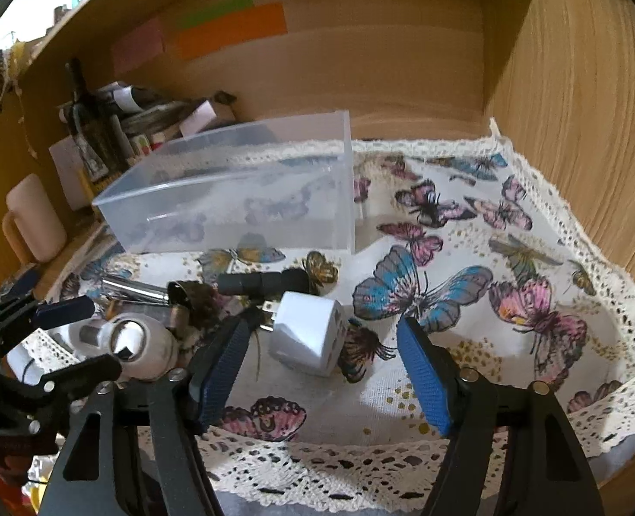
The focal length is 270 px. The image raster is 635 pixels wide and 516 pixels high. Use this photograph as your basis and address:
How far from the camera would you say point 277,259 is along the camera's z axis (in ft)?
0.682

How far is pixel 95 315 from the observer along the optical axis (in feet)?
0.600

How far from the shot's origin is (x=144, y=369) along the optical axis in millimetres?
122

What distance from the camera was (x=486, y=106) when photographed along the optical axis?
0.317 meters

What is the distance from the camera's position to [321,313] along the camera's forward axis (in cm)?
12.5

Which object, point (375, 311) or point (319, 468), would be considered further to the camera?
point (375, 311)

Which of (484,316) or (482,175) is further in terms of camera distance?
(482,175)

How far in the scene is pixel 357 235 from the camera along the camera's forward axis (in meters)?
0.221

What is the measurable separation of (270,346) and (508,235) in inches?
8.26

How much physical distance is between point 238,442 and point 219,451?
0.040ft

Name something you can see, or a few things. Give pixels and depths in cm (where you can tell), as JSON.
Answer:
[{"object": "black cylinder", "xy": [261, 281], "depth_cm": 17.6}, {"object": "white plug adapter", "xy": [309, 337], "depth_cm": 12.1}, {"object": "clear box", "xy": [242, 194]}, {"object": "butterfly cloth", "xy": [480, 246], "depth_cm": 17.1}, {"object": "chrome rod", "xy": [132, 289], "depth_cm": 19.5}]

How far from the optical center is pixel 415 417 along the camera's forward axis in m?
0.108

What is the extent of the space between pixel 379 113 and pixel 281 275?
1.139ft

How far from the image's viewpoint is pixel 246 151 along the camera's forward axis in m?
0.374

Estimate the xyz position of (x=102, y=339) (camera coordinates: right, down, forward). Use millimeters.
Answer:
(-141, 53, 127)

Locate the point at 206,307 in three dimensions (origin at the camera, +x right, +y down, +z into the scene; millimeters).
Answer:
(-78, 35, 175)

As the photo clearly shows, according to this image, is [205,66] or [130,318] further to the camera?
[205,66]

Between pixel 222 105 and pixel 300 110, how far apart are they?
0.134 m
